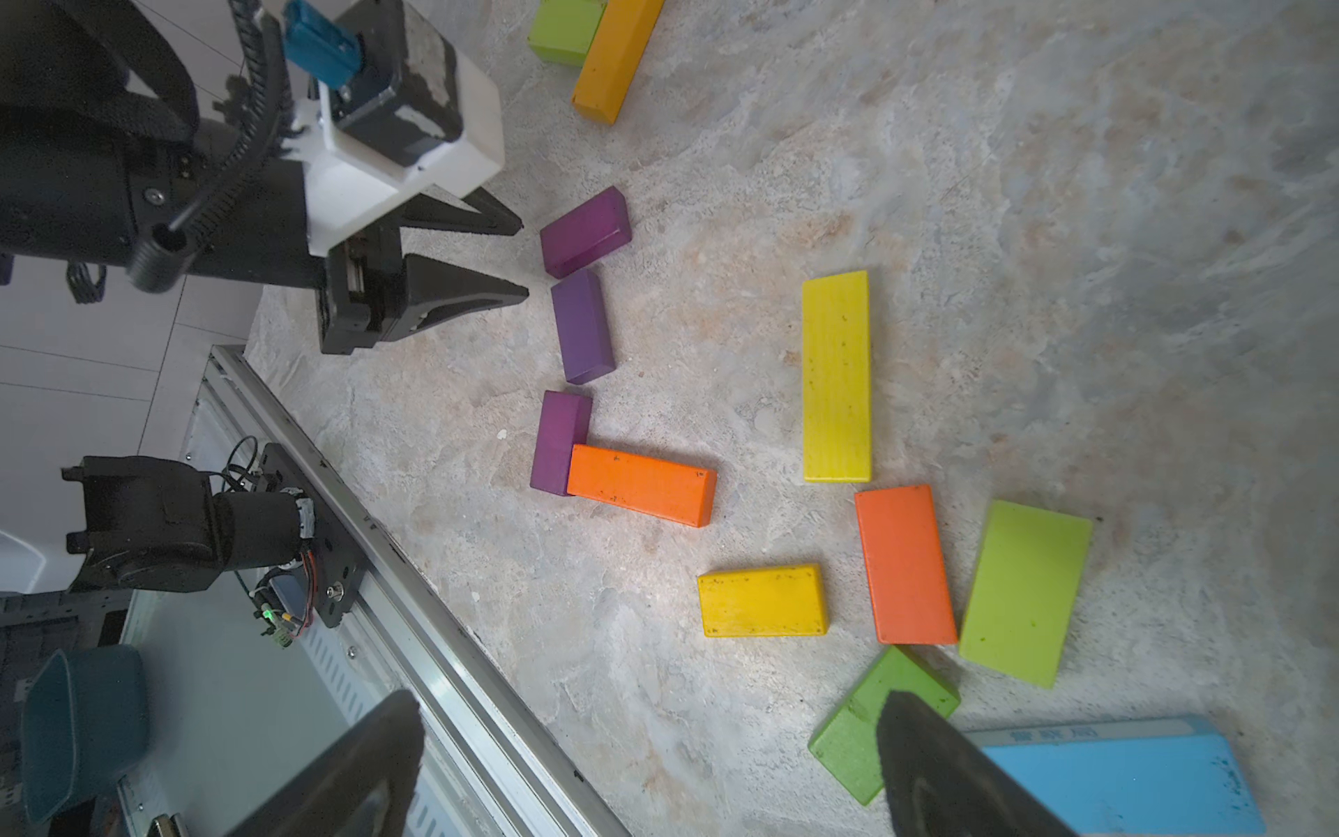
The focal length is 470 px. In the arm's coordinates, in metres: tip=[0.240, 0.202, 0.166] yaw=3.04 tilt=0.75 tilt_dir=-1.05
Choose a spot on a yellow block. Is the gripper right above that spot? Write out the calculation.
Yellow block: at (755, 602)
Where the gripper would land: (798, 597)
Offset right in the image ~ -0.022 m
Offset up in the image ~ -0.004 m
Image right, in the arm's axes = (cos(yaw), sin(yaw)) = (cos(3.04), sin(3.04)) = (-0.995, 0.101)
Image up, in the arm's axes = (-sin(yaw), cos(yaw)) = (-0.101, -0.995)
Move = offset right * image right + offset up * image up = -0.022 * (-0.995, 0.101) + (-0.004) * (-0.101, -0.995) = (0.022, 0.002) m
Goal = tip + move = (0.240, 0.202) + (0.022, 0.002) = (0.262, 0.204) m
Distance to move = sqrt(0.022**2 + 0.002**2) = 0.022 m
Lined up (within 0.02 m)? 0.022 >= 0.02, so no
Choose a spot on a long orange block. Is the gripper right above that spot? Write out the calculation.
Long orange block: at (653, 486)
Where the gripper would land: (798, 597)
Offset right in the image ~ -0.077 m
Offset up in the image ~ 0.049 m
Image right, in the arm's axes = (cos(yaw), sin(yaw)) = (cos(3.04), sin(3.04)) = (-0.995, 0.101)
Image up, in the arm's axes = (-sin(yaw), cos(yaw)) = (-0.101, -0.995)
Move = offset right * image right + offset up * image up = -0.077 * (-0.995, 0.101) + 0.049 * (-0.101, -0.995) = (0.072, -0.057) m
Goal = tip + move = (0.240, 0.202) + (0.072, -0.057) = (0.312, 0.145) m
Distance to move = sqrt(0.072**2 + (-0.057)**2) = 0.092 m
Lined up (within 0.02 m)? 0.092 >= 0.02, so no
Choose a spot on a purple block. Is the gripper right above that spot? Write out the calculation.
Purple block: at (593, 231)
Where the gripper would land: (798, 597)
Offset right in the image ~ -0.119 m
Offset up in the image ~ 0.200 m
Image right, in the arm's axes = (cos(yaw), sin(yaw)) = (cos(3.04), sin(3.04)) = (-0.995, 0.101)
Image up, in the arm's axes = (-sin(yaw), cos(yaw)) = (-0.101, -0.995)
Move = offset right * image right + offset up * image up = -0.119 * (-0.995, 0.101) + 0.200 * (-0.101, -0.995) = (0.098, -0.211) m
Goal = tip + move = (0.240, 0.202) + (0.098, -0.211) = (0.338, -0.009) m
Distance to move = sqrt(0.098**2 + (-0.211)**2) = 0.233 m
Lined up (within 0.02 m)? 0.233 >= 0.02, so no
